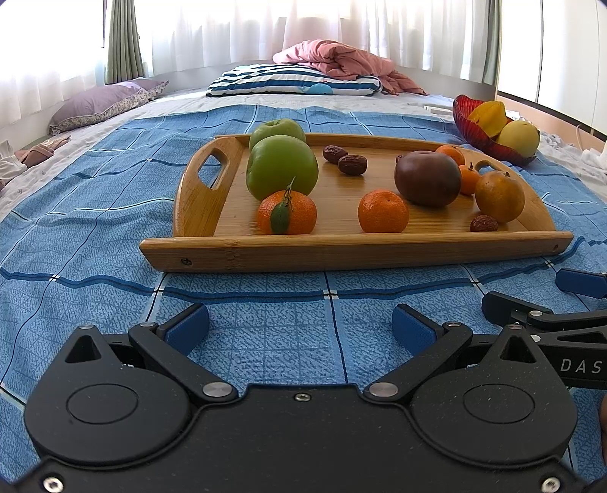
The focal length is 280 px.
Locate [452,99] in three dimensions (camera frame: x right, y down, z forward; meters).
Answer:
(0.805, -0.747, 1.238)

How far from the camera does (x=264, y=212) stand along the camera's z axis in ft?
0.600

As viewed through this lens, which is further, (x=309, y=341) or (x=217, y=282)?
(x=217, y=282)

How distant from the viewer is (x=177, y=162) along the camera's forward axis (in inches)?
13.16

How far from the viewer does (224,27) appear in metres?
1.221

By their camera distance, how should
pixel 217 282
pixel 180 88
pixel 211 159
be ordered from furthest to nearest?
pixel 180 88 → pixel 211 159 → pixel 217 282

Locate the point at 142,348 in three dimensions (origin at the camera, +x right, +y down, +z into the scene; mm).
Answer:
(-50, 34, 73)

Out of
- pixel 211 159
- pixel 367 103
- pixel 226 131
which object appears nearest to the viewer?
pixel 211 159

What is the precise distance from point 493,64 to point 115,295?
2.089m

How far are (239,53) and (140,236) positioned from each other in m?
1.542

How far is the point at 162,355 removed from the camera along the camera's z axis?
71 mm

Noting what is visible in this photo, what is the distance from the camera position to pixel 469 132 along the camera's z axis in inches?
18.04

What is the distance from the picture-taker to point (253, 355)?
12.9 centimetres

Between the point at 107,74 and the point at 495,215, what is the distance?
5.691 feet

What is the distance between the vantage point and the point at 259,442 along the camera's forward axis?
1.72 inches

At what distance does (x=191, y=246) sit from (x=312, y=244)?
0.073 meters

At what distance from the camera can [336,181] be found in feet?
0.930

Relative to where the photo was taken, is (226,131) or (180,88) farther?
(180,88)

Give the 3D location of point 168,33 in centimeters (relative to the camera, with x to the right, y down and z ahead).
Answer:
(-78.4, -119.7, 119.3)

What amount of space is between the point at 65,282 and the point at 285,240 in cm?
17.4

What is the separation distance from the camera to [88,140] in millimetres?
516

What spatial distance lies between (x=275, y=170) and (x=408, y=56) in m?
1.668

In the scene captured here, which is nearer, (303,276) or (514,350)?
(514,350)
